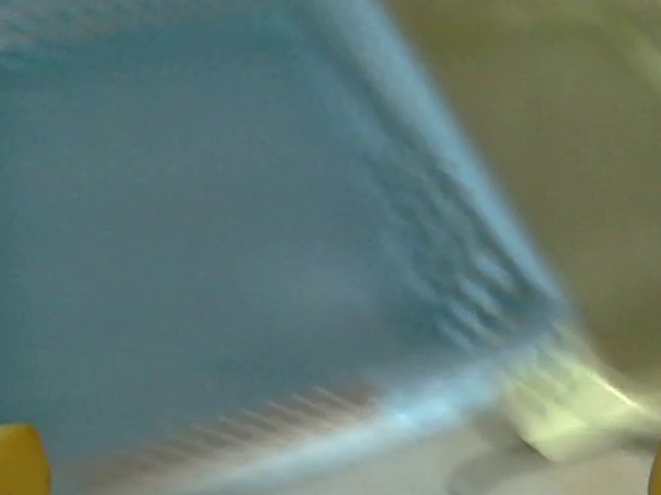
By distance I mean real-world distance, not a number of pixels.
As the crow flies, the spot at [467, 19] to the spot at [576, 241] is 181 mm.
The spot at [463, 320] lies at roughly 239 mm from the camera.
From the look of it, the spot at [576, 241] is 299 mm from the camera.
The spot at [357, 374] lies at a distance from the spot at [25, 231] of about 166 mm.
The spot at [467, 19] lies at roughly 399 mm from the camera.
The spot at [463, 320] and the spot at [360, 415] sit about 95 mm from each other.
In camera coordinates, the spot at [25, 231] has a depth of 283 mm.
